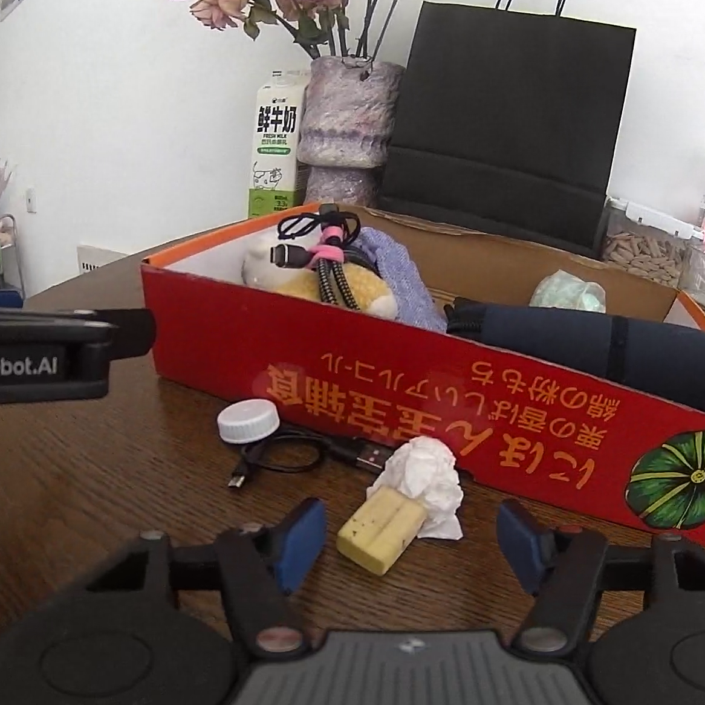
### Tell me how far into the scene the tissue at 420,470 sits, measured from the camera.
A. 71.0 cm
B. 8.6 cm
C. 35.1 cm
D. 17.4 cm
D

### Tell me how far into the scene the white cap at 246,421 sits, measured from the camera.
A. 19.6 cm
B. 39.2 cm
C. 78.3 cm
A

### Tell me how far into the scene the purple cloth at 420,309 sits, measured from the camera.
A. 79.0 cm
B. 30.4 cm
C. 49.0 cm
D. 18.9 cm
B

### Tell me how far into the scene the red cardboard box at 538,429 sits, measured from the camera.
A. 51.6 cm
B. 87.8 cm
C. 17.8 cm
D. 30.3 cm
C

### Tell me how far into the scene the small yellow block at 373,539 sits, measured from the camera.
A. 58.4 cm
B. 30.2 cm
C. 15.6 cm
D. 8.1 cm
C

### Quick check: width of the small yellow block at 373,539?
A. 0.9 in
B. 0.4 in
A

